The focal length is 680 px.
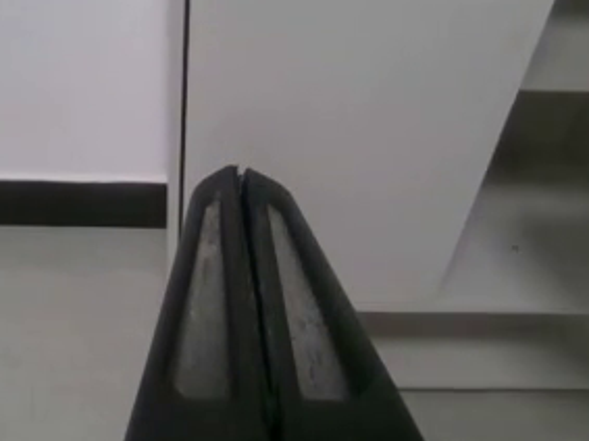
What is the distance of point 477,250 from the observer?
712mm

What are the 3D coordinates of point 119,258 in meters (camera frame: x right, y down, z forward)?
(-0.217, 0.047, 0.806)

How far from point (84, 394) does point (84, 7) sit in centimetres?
40.4

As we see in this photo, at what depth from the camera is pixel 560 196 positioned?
78.1 cm

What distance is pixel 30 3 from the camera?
66.1 centimetres

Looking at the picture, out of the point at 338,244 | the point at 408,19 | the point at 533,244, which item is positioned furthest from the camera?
the point at 533,244

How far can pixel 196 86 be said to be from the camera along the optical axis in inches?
18.39

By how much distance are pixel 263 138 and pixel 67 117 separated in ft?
1.127

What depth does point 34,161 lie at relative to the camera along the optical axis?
0.773 m

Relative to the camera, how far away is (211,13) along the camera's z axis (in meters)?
0.436

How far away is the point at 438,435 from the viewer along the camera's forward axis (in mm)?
728

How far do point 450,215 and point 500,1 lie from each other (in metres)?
0.183

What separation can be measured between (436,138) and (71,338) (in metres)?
0.445

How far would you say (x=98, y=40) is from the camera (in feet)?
2.289

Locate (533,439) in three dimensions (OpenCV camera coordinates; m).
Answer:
(0.244, 0.229, 0.747)

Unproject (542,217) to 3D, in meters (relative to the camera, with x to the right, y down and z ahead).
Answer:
(0.254, -0.003, 0.757)

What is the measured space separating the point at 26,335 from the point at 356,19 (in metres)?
0.498

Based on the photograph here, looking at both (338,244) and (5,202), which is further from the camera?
(5,202)

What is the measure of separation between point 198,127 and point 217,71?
0.047m

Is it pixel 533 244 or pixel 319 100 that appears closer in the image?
pixel 319 100

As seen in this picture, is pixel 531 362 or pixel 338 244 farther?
pixel 531 362

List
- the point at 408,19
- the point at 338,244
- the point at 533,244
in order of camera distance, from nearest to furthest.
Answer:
the point at 408,19 < the point at 338,244 < the point at 533,244

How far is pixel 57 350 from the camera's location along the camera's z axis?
27.86 inches
